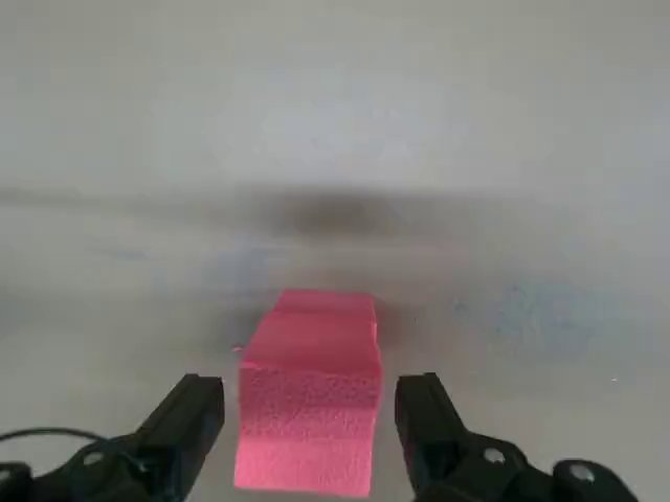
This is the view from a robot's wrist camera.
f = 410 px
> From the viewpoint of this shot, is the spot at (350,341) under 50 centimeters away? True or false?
true
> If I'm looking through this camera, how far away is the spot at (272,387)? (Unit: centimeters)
approx. 17.0 centimeters
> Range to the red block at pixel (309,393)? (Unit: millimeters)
approx. 170 millimeters
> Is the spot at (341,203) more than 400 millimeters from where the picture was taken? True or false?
false
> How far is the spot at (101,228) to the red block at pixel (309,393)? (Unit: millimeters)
approx. 200 millimeters
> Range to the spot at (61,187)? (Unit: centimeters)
approx. 27.1 centimeters
